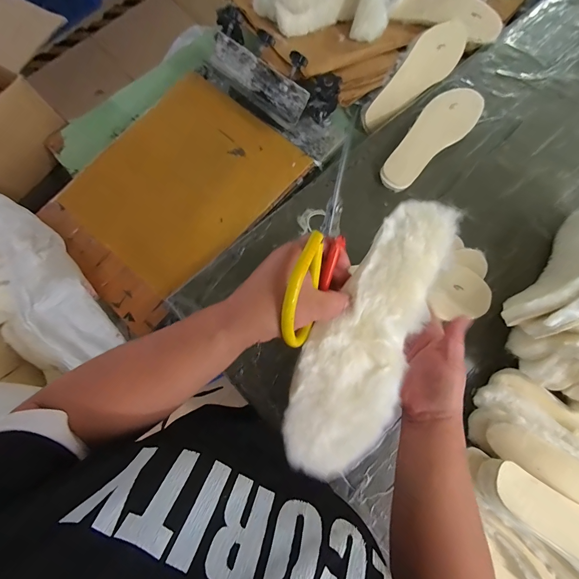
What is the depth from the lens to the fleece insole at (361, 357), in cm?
28.9
